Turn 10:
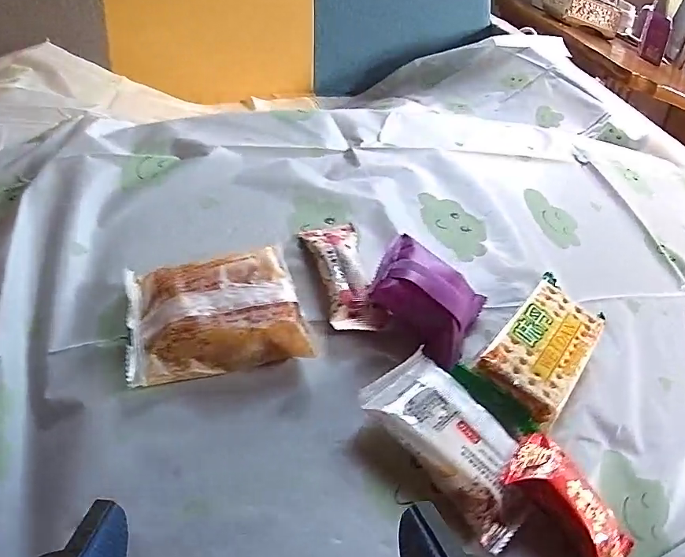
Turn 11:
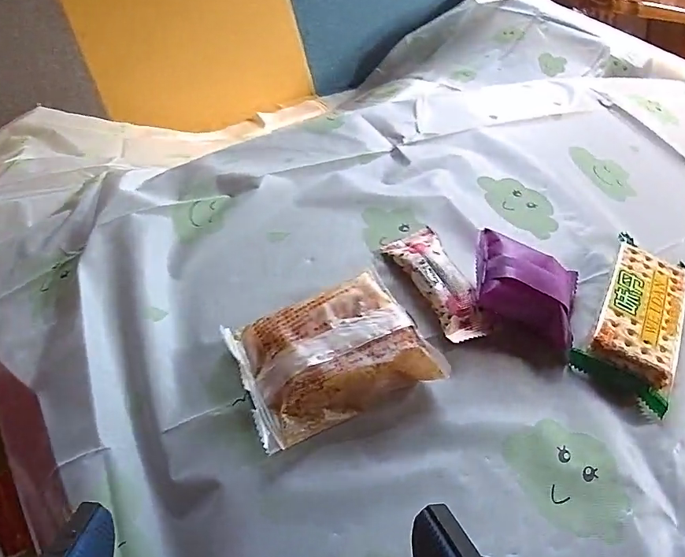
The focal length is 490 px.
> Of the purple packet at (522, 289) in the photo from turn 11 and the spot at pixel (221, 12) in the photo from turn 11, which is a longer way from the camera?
The spot at pixel (221, 12) in the photo from turn 11.
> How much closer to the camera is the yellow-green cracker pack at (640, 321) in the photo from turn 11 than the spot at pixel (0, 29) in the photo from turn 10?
44.1 cm.
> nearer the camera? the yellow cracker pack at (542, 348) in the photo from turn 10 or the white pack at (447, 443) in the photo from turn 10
The white pack.
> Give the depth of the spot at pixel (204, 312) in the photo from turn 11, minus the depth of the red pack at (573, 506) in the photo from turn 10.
9.0 cm.
